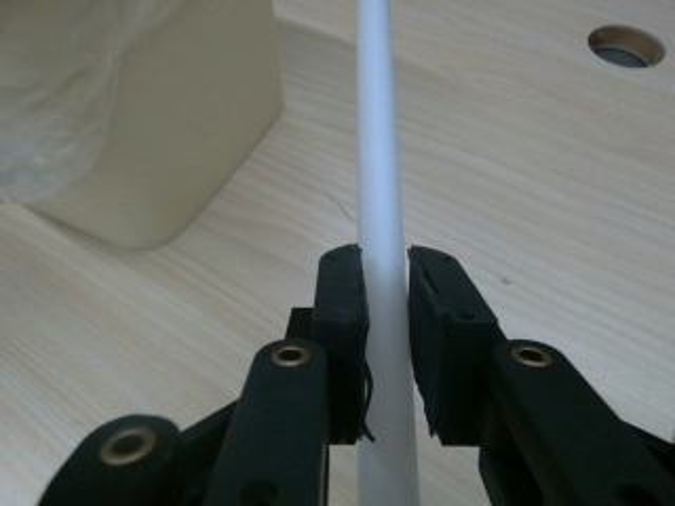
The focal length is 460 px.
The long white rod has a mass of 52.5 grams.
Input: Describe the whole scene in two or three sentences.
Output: A black two-fingered gripper is positioned around a long, smooth white rod above a pale wood-grain surface. A beige container with a clear plastic liner is at the upper left, and there is a round hole in the surface at the upper right.
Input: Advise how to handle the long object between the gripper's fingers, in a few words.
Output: Grip it gently and keep it steady.
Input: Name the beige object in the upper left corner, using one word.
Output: Bin
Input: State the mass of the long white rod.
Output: The long white rod has a mass of 52.5 grams.
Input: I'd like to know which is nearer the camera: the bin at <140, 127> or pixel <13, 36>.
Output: Pixel <13, 36> is nearer.
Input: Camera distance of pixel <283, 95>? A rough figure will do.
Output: About 0.29 metres.
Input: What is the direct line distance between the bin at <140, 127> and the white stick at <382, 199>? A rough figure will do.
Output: Just about 0.12 metres.
